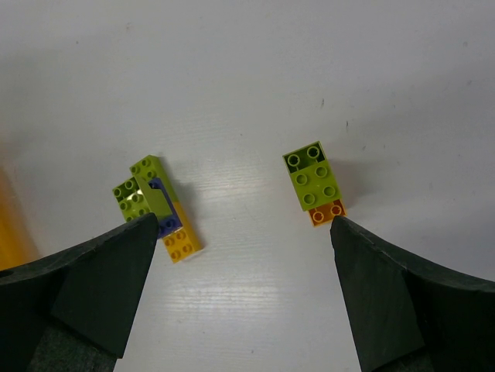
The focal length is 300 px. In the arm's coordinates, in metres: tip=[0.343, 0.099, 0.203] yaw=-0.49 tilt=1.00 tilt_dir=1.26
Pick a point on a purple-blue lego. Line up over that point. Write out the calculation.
Purple-blue lego: at (171, 224)
Going straight down, the gripper lands at: (297, 217)
Gap right in the picture ~ -0.134 m
Gap up in the picture ~ -0.008 m
Picture right, in the arm's axes = (cos(yaw), sin(yaw)) = (cos(-0.49), sin(-0.49)) = (0.882, -0.471)
Picture up, in the arm's axes = (-sin(yaw), cos(yaw)) = (0.471, 0.882)
Move = gap right * picture right + gap up * picture up = -0.134 * (0.882, -0.471) + (-0.008) * (0.471, 0.882) = (-0.122, 0.056) m
Target = tip + move = (0.343, 0.099) + (-0.122, 0.056) = (0.221, 0.155) m
Length of the move = sqrt((-0.122)**2 + 0.056**2) = 0.134 m
Lined up before moving (within 0.02 m)? 0.134 >= 0.02, so no
